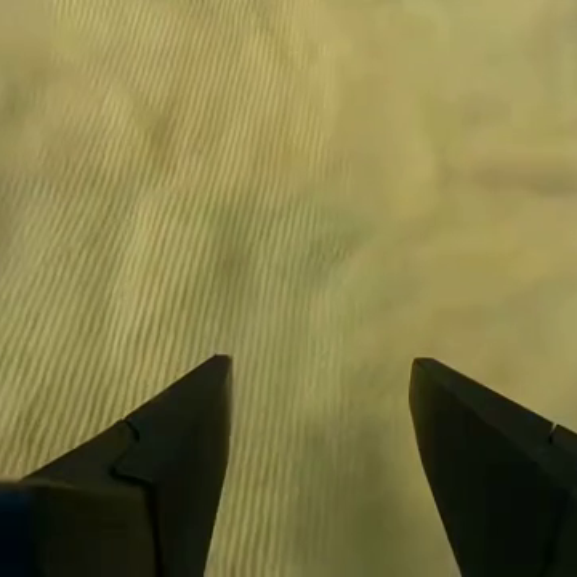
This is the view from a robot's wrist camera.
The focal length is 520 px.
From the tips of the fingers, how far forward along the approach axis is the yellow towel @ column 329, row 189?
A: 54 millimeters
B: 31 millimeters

A

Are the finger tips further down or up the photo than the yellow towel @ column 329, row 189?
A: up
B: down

B

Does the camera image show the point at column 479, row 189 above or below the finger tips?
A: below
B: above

B

